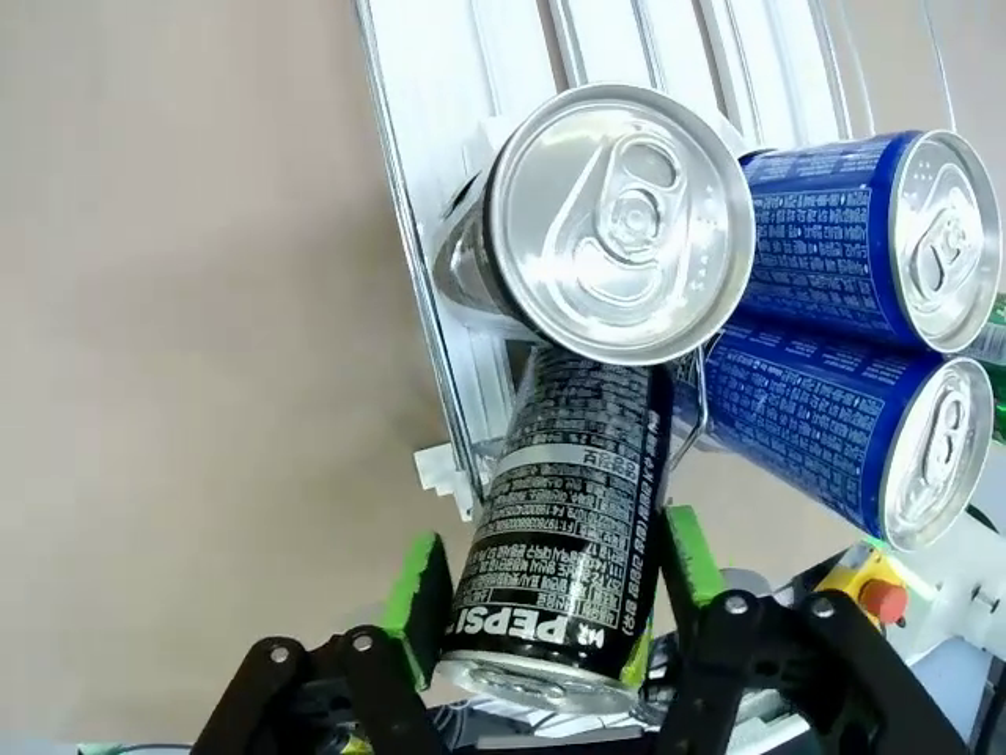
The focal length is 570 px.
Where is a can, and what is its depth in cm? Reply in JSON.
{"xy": [554, 598], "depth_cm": 11.0}
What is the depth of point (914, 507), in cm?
11.2
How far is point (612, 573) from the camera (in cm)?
11.5
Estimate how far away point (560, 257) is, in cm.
9.8
